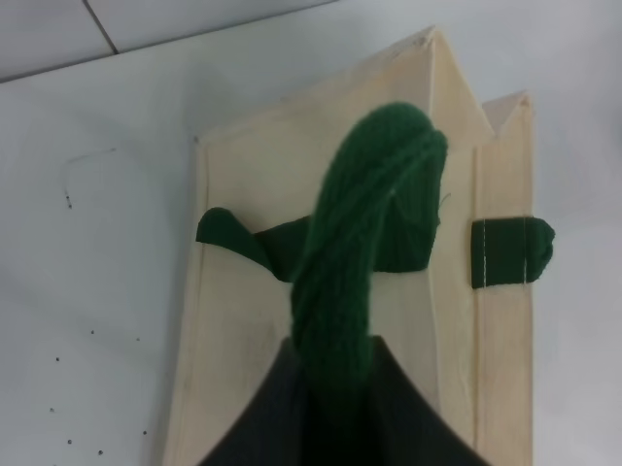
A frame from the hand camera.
distance camera the surface at <231, 382>
(A) 80.8 cm
(B) 42.8 cm
Answer: B
What depth would a depth sensor at the camera report for the bag at pixel <244, 321>?
(A) 43.2 cm
(B) 21.1 cm
(C) 88.5 cm
Answer: A
what depth is the surface at <255, 88> at
(A) 47.9 cm
(B) 70.7 cm
Answer: A
Depth of the surface at <320, 67> from the viewer?
(A) 32.6 cm
(B) 103.5 cm
(C) 70.4 cm
(D) 47.9 cm
Answer: D
Based on this photo, what's the distance between the surface at <151, 67> and the bag at pixel <244, 321>?
(A) 15.4 cm
(B) 22.2 cm
Answer: B
depth of the surface at <121, 135>
(A) 120.5 cm
(B) 29.9 cm
(C) 75.8 cm
(D) 47.6 cm
Answer: D
Please tell me the depth of the surface at <110, 223> as seen from the camera.
(A) 81.7 cm
(B) 144.1 cm
(C) 46.4 cm
Answer: C
